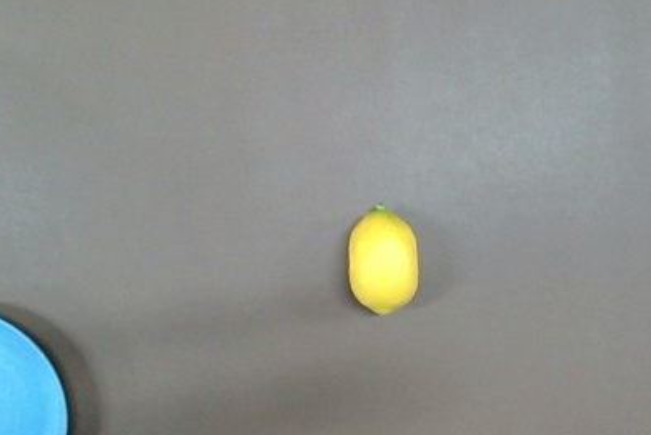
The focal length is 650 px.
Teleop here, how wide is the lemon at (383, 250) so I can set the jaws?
0.057 m
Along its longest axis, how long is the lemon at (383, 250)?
0.091 m
